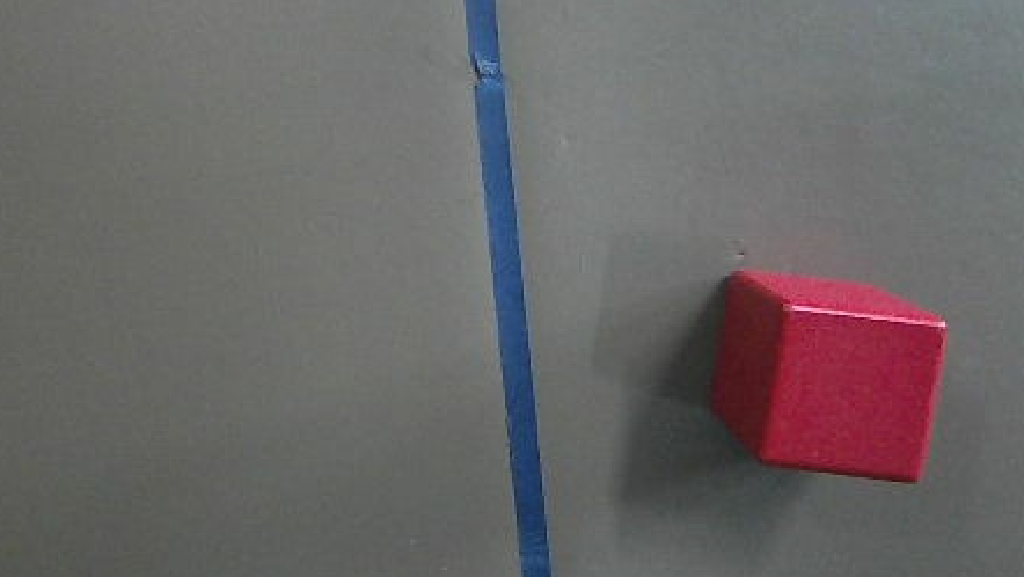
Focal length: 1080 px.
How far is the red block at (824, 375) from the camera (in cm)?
31.9
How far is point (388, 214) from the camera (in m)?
0.352
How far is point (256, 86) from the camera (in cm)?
34.8
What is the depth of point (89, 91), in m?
0.347
